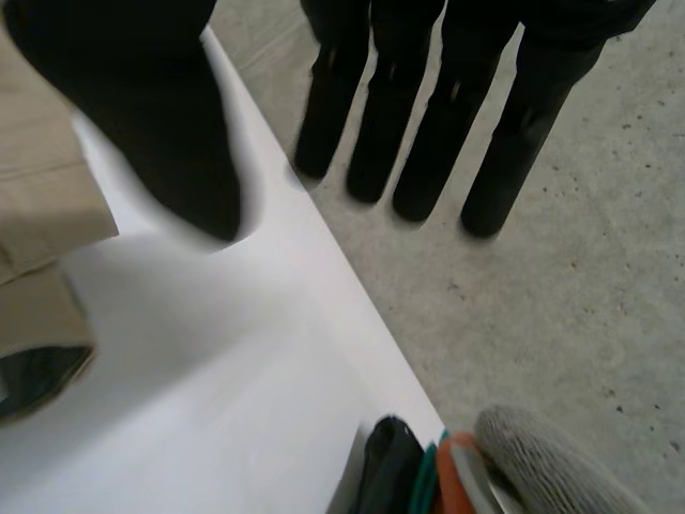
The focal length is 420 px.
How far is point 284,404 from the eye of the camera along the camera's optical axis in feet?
0.938

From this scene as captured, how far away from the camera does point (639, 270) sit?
49.3cm

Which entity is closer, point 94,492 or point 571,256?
point 94,492

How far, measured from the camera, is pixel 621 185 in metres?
0.486

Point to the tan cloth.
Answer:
(43, 205)

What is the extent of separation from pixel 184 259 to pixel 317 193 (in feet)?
1.095

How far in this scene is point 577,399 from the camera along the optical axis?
53.4cm

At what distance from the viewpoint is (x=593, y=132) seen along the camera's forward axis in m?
0.485

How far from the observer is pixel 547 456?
0.678 feet

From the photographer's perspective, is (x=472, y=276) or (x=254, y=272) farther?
(x=472, y=276)

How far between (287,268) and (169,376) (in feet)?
0.641

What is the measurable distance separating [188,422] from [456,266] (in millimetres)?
415

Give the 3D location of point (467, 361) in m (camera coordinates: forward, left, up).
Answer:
(0.565, -0.172, -0.145)

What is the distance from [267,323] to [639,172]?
0.454 m

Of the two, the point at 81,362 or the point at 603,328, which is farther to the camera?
the point at 603,328

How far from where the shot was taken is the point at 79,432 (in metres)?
0.164

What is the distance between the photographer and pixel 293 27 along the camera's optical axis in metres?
0.562

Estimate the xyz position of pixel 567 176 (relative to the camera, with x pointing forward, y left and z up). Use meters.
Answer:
(0.499, -0.273, 0.092)
